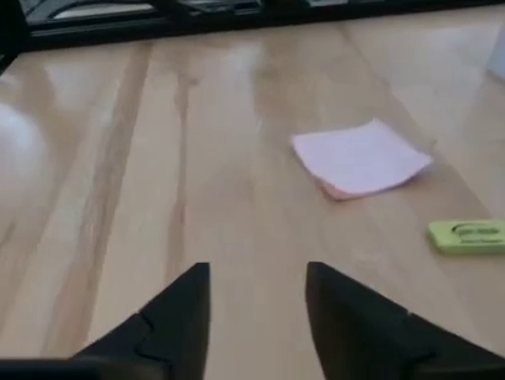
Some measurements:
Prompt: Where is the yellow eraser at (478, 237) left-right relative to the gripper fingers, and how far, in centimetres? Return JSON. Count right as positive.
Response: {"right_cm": 13.3}

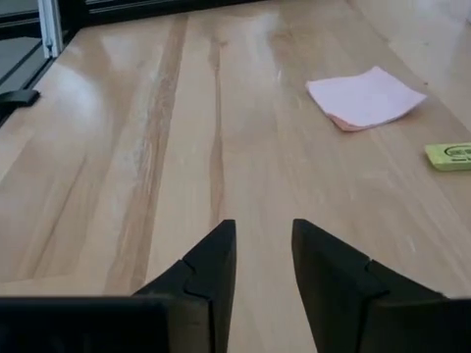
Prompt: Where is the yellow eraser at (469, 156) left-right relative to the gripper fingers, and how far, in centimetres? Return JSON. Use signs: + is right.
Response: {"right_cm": 14.8}

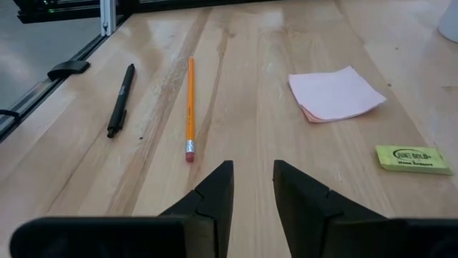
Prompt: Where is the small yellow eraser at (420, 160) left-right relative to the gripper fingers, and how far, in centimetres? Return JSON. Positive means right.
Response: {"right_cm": 13.3}

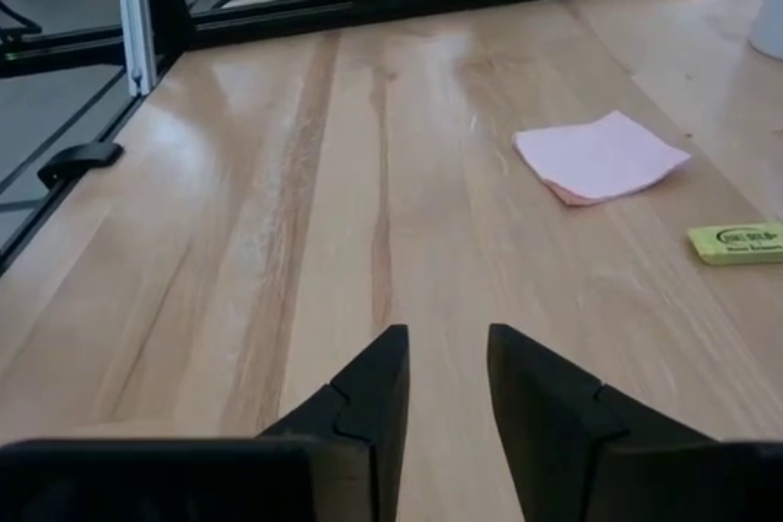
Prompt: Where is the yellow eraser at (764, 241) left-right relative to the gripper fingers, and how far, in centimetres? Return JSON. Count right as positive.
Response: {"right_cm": 15.6}

